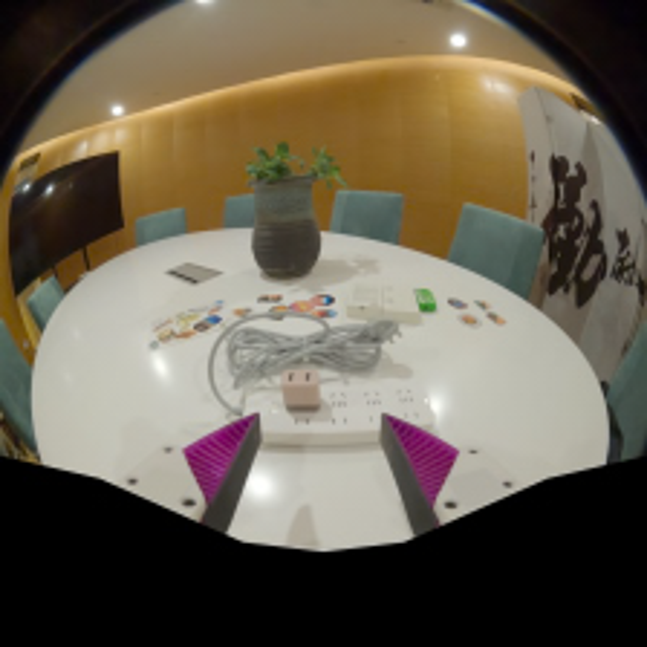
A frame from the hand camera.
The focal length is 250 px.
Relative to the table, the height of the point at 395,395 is 0.029 m.
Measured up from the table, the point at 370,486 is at 0.000 m.
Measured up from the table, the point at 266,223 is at 0.165 m.
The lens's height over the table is 0.264 m.
